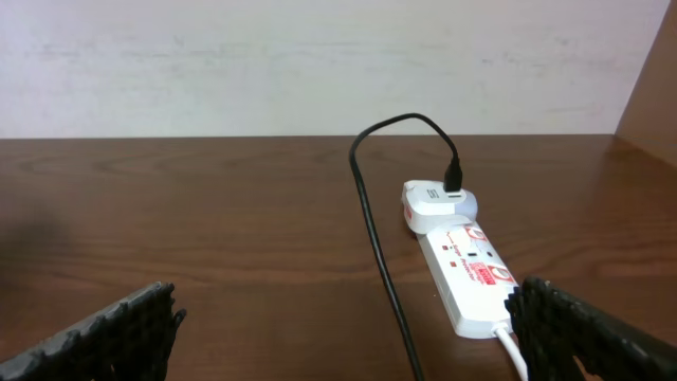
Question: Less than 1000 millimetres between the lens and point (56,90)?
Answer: yes

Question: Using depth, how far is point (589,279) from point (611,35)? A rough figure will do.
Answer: ~45 centimetres

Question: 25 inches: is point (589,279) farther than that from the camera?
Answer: no

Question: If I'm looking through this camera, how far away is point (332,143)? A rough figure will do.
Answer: ~59 centimetres

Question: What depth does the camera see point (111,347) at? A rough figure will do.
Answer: ~7 centimetres

